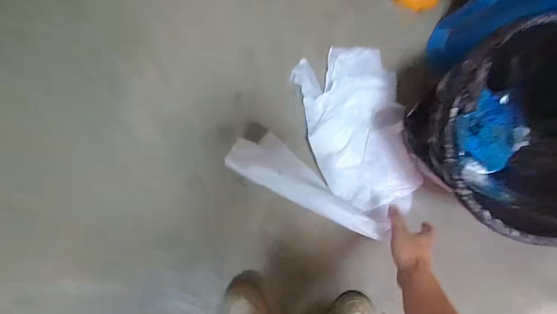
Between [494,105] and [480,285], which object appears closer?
[494,105]

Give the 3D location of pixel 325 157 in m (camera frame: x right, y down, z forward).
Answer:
(0.086, 0.000, 0.614)

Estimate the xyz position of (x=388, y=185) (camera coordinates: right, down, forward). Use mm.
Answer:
(202, 52, 613)

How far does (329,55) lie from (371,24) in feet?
0.319

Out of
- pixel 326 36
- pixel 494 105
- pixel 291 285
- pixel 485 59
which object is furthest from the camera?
pixel 291 285

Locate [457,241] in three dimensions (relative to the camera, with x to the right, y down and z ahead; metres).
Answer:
(0.429, 0.202, 0.801)

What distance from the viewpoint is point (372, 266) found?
2.199 feet

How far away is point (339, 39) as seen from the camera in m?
0.645

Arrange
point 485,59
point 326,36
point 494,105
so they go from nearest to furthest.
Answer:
point 485,59 → point 494,105 → point 326,36

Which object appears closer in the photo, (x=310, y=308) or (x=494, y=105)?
(x=494, y=105)

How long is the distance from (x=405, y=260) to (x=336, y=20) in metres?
0.451

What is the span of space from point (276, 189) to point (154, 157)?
540 millimetres

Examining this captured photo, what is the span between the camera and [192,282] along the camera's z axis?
0.713m

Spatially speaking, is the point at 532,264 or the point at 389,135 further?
the point at 532,264

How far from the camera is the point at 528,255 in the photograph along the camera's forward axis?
2.325 feet

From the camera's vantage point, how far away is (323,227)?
27.39 inches

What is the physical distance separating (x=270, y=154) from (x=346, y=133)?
149 mm

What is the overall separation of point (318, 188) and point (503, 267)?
48.3 cm

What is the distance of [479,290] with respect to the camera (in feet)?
2.549

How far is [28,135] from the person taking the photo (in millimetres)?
756

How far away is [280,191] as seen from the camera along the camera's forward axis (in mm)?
603

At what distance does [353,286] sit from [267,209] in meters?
0.238

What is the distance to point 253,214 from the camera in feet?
2.264
